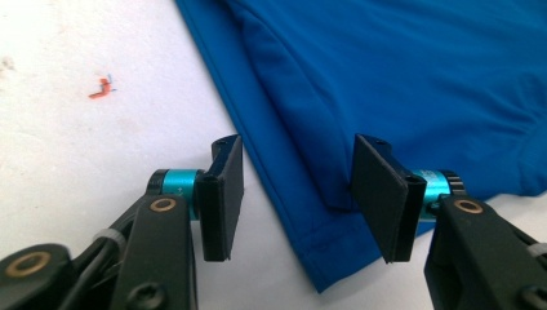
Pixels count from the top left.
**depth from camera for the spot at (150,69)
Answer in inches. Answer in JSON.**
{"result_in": 5.1}

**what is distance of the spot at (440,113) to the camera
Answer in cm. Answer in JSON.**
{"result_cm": 15.9}

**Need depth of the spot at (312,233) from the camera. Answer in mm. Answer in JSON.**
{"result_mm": 105}

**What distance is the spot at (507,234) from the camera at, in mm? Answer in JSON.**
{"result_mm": 60}

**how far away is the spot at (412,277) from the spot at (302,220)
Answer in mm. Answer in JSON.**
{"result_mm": 67}

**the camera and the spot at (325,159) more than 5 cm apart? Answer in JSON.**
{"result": true}

